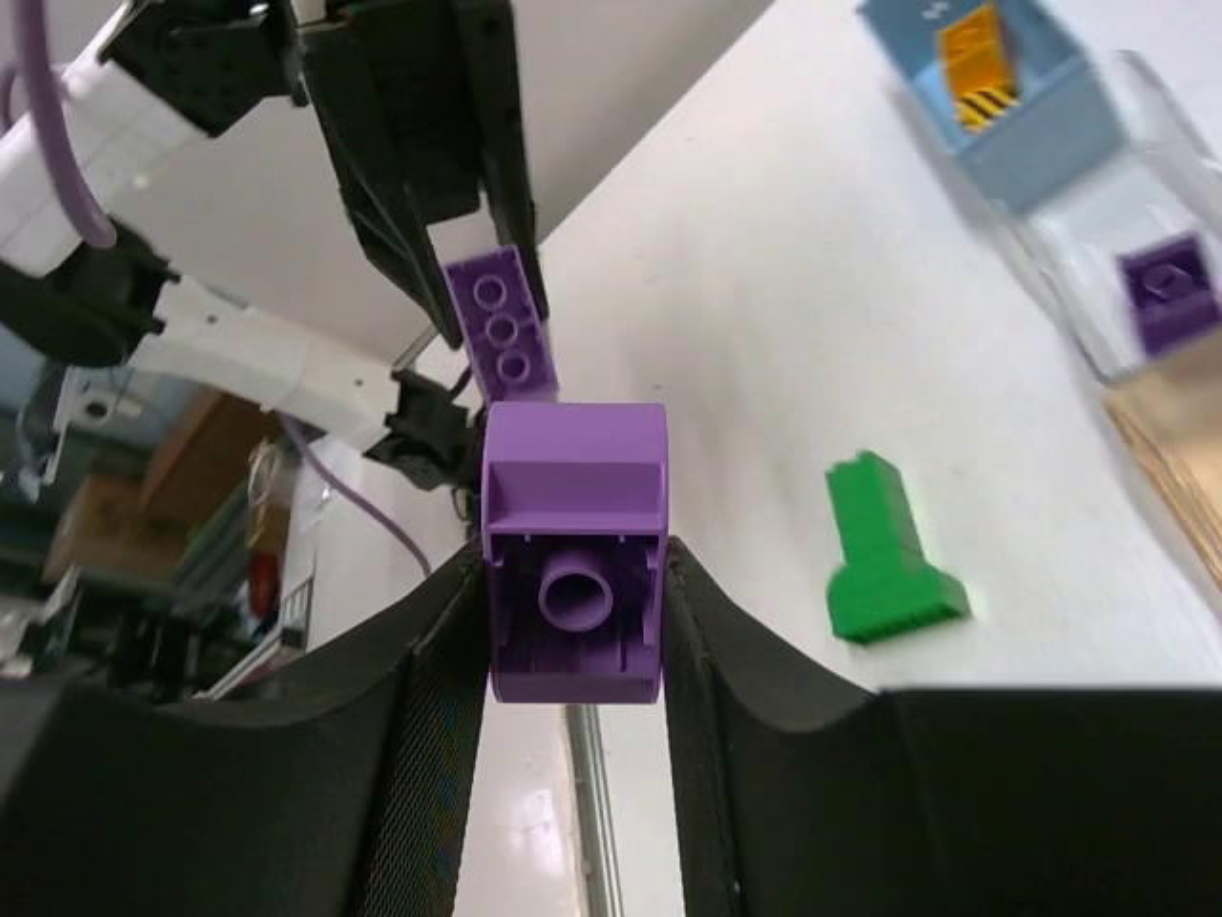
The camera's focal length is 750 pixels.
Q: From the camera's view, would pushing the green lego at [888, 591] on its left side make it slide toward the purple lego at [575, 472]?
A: No.
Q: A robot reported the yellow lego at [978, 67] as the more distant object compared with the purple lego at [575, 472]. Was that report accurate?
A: Yes.
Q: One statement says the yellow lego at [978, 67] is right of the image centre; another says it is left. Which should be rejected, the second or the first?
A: The second.
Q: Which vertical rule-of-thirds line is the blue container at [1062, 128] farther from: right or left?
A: Left.
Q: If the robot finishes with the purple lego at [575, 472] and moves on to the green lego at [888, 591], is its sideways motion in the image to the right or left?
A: Right.
